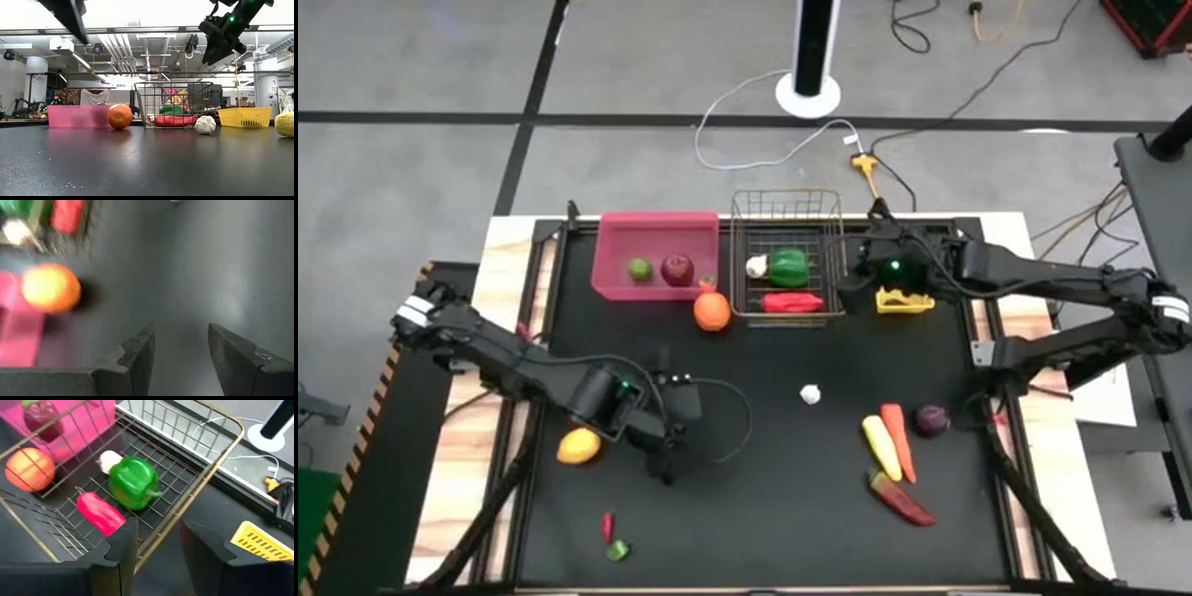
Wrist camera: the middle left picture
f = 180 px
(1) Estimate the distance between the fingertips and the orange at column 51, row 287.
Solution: 22.4 cm
